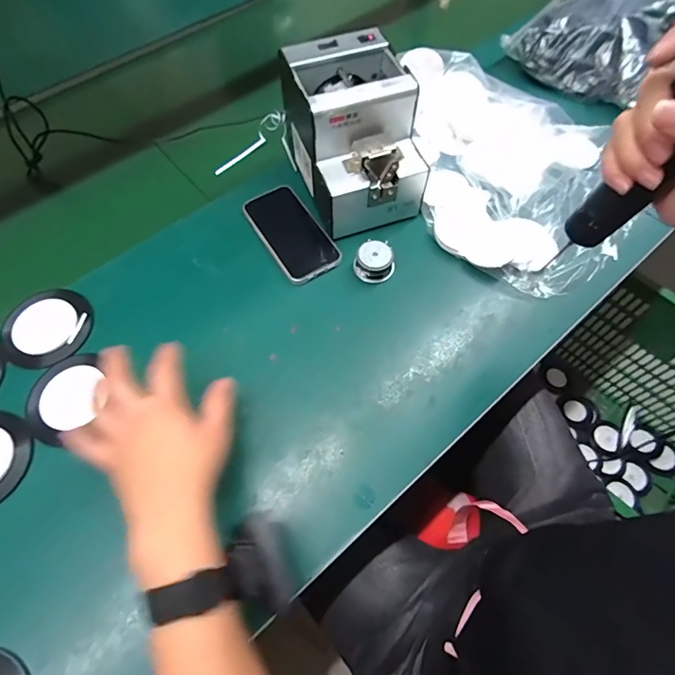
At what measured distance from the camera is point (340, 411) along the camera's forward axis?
1.429 feet

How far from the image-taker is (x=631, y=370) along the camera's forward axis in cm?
106.8

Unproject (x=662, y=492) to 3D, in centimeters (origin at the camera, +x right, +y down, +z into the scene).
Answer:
(84.8, 40.4, 107.0)

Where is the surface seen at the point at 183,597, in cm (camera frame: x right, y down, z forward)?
(-10.5, 17.6, 27.8)

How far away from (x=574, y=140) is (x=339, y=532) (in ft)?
1.98

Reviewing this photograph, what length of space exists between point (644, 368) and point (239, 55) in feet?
4.10

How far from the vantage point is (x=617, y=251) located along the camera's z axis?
518 millimetres

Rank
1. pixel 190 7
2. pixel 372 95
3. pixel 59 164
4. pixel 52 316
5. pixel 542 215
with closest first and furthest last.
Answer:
pixel 372 95
pixel 52 316
pixel 542 215
pixel 59 164
pixel 190 7

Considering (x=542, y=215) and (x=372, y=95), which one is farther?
(x=542, y=215)

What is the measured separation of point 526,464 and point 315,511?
0.31 m

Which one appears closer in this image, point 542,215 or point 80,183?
point 542,215

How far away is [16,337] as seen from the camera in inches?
18.20

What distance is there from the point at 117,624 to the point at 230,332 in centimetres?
28.3

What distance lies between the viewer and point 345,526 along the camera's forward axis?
38.5 cm

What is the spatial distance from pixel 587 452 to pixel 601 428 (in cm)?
8.5

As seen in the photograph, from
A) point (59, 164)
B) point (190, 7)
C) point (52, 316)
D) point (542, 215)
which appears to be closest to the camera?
point (52, 316)

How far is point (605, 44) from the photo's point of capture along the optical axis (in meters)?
0.61

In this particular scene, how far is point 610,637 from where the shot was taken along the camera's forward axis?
0.719 ft

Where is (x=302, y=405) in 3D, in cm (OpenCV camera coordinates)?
(-3.7, 7.3, 43.5)

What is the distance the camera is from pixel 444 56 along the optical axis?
0.60m

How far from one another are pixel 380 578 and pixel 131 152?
0.69 metres

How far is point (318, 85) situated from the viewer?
1.586 ft
